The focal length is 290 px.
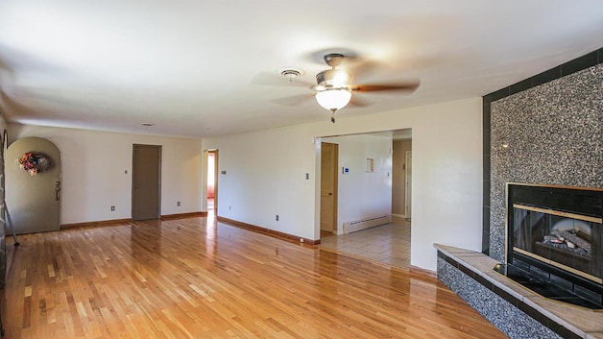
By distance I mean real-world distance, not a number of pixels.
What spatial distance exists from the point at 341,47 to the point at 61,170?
742 centimetres

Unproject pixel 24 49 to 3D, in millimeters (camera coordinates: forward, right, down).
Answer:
(2231, -2080, -901)

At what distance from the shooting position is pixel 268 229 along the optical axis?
21.9 feet

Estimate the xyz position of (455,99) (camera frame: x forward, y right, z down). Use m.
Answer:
(3.70, 1.94, -0.88)

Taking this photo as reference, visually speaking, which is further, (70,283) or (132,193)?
(132,193)

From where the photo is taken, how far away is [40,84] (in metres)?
3.19

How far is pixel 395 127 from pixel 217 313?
3.36 meters

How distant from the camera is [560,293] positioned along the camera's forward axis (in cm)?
238

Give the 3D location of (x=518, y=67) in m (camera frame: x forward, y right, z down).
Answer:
(2.57, 1.90, -0.89)

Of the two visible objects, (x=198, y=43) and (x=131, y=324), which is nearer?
(x=198, y=43)

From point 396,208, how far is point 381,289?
19.4ft

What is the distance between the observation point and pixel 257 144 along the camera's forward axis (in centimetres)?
699

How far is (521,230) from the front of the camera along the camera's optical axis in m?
2.96

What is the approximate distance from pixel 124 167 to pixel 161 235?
258 cm

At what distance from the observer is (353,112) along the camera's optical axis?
460 cm

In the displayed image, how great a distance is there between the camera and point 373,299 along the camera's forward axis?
129 inches

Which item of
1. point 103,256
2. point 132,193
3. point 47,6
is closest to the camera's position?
point 47,6

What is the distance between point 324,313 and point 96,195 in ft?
22.5

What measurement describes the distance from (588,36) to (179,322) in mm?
3926

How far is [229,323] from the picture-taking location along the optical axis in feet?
9.08

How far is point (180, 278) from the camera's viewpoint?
388cm

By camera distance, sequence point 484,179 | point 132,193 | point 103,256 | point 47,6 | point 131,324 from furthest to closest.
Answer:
point 132,193 > point 103,256 > point 484,179 > point 131,324 > point 47,6

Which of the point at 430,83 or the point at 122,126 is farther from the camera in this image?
the point at 122,126
